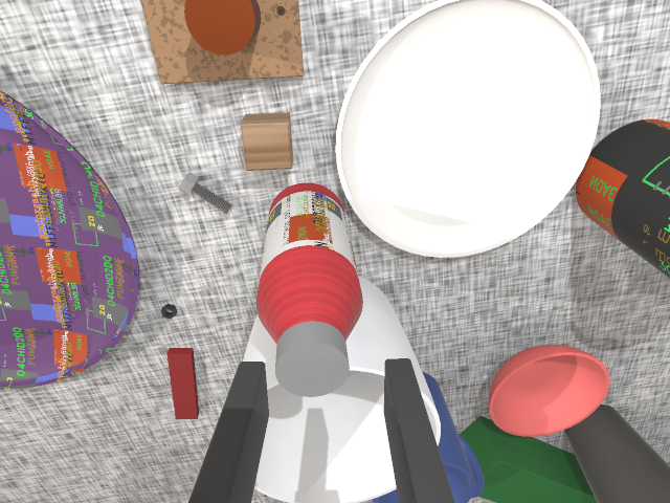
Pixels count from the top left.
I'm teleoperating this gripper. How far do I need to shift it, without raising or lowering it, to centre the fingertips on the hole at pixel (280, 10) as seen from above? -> 10.4 centimetres
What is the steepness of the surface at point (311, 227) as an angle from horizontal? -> 90°
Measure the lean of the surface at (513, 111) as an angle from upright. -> 90°
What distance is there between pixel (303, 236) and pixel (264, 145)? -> 6.1 centimetres
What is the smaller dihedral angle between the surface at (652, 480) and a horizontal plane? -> 83°
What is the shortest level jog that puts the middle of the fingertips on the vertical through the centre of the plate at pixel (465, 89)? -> 10.1 centimetres
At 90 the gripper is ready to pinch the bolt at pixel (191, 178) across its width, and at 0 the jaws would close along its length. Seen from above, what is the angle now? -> 40°
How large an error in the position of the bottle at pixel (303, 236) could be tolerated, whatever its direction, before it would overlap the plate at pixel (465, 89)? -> 0.6 centimetres
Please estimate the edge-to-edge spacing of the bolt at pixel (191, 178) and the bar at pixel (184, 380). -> 12.7 centimetres
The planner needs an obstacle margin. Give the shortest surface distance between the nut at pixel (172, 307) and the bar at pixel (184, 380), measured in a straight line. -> 3.3 centimetres
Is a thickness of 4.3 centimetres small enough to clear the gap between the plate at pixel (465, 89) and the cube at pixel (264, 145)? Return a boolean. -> false
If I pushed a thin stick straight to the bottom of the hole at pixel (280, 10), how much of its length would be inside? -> 0.6 centimetres
